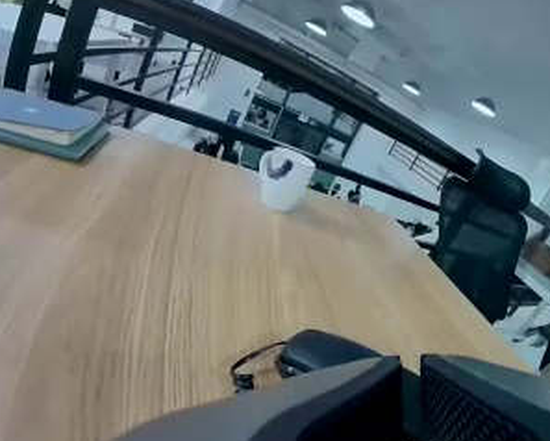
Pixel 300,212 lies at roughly 534 millimeters from the camera.
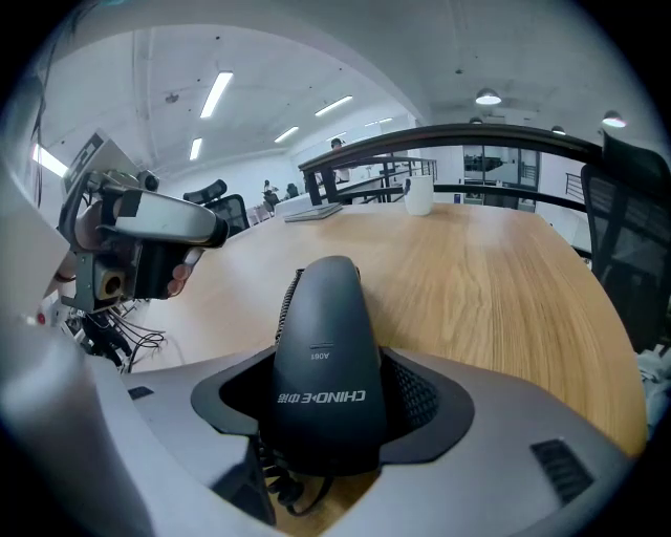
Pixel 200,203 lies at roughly 982 millimeters from the camera.
